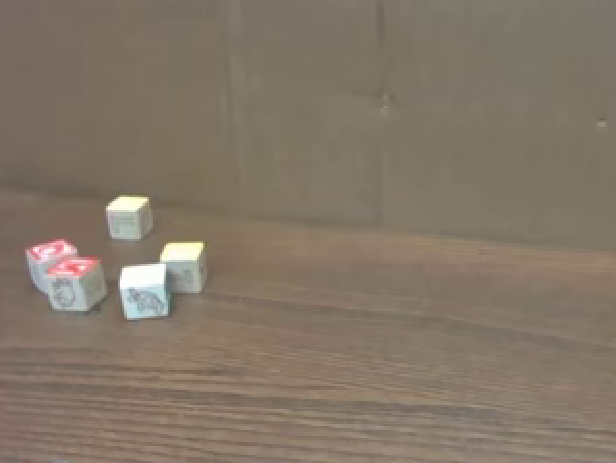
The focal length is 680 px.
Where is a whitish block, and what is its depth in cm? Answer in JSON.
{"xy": [77, 289], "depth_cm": 49.1}
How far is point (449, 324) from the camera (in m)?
0.493
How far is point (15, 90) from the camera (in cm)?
70.3
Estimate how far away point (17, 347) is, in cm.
45.6
